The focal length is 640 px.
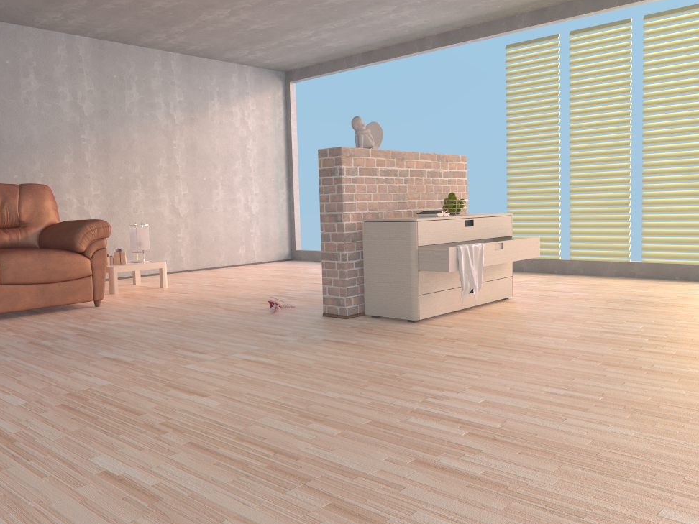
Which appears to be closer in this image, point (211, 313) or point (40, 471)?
point (40, 471)

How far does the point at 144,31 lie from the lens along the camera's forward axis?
6.23 metres

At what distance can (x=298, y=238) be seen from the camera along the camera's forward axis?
8.49 meters

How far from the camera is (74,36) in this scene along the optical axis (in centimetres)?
627

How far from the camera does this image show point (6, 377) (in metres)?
2.76

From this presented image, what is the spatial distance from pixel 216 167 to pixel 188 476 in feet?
20.5

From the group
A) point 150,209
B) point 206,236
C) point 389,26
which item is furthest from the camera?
point 206,236

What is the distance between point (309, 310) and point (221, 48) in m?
3.94

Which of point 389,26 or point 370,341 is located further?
point 389,26

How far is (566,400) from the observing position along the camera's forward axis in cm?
222

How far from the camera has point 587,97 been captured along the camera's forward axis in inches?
226

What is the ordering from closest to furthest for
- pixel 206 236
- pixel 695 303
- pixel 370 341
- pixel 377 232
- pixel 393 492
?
1. pixel 393 492
2. pixel 370 341
3. pixel 377 232
4. pixel 695 303
5. pixel 206 236

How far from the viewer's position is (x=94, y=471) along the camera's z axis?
5.64 ft

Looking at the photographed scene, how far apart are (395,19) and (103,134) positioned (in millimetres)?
3174

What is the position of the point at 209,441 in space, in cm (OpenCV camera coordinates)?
(-42, 54, 192)

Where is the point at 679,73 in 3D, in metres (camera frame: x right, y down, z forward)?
(2.69, -1.54, 5.23)

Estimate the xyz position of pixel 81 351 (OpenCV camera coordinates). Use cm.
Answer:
(-136, 46, 322)

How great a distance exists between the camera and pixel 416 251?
3.70 meters

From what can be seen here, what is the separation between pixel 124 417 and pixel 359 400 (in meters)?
0.81

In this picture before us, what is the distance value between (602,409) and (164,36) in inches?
228

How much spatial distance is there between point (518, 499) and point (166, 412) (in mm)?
1256

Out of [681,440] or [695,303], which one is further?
[695,303]

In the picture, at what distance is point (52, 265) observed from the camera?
4461 millimetres
